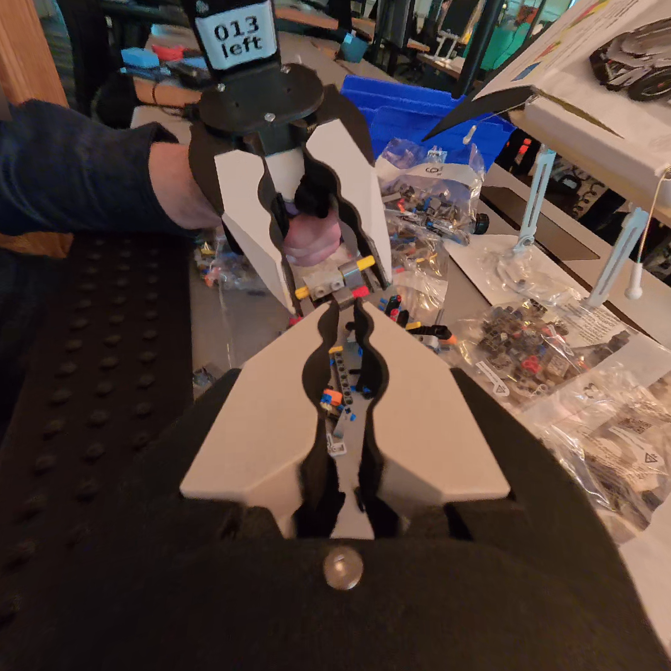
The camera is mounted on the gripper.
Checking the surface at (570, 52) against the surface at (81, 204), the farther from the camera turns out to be the surface at (570, 52).
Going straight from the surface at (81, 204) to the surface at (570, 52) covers five hundred forty-six millimetres.
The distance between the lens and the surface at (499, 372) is three hundred seven millimetres.
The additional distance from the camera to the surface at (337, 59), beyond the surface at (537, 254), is eight hundred twelve millimetres.
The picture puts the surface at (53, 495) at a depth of one hundred seventy-eight millimetres.
